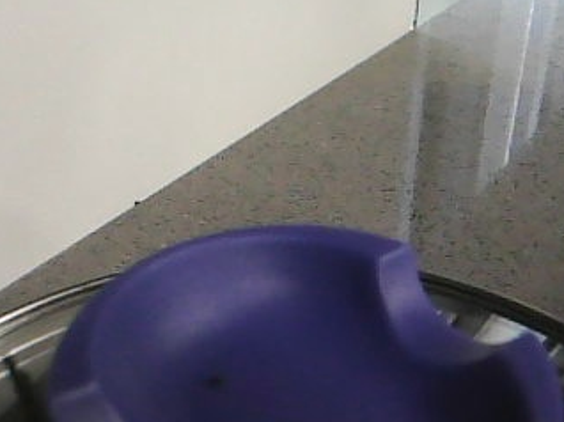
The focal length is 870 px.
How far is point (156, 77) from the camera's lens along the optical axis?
0.479m

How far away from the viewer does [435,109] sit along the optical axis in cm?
61.6

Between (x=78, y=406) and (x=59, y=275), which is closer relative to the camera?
(x=78, y=406)

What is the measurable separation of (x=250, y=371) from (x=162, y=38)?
1.257ft

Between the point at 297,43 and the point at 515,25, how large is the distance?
0.839 feet

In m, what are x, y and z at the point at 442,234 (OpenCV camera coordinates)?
(0.090, 0.013, 0.486)

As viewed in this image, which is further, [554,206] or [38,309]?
[554,206]

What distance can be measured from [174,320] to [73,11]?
0.327 m

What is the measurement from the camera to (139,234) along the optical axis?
1.557 ft

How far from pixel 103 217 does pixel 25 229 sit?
0.055 metres

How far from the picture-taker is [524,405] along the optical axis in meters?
0.099

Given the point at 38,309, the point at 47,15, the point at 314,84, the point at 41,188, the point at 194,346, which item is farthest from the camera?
the point at 314,84

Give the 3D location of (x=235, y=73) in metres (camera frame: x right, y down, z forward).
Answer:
(-0.029, -0.086, 0.543)

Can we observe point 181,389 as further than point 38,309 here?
No

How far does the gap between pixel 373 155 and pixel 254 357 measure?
0.454 meters

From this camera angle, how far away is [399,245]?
0.125 meters

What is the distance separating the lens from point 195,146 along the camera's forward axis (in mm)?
533

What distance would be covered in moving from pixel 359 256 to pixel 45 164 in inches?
13.17

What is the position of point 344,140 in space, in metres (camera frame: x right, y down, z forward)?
(0.042, -0.046, 0.573)

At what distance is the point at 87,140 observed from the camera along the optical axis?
0.450 metres

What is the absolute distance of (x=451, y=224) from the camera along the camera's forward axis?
495 millimetres

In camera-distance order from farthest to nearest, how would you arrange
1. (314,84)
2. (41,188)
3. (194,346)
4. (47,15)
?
(314,84) > (41,188) > (47,15) > (194,346)

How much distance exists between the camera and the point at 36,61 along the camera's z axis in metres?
0.401
